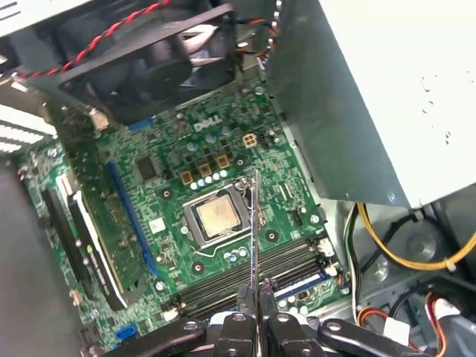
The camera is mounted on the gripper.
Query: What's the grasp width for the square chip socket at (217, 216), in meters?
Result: roughly 0.056 m
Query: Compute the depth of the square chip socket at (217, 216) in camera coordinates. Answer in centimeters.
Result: roughly 27.2 cm
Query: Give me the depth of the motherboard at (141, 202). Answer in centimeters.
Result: roughly 27.8 cm
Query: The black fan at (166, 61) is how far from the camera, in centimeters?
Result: roughly 16.6 cm
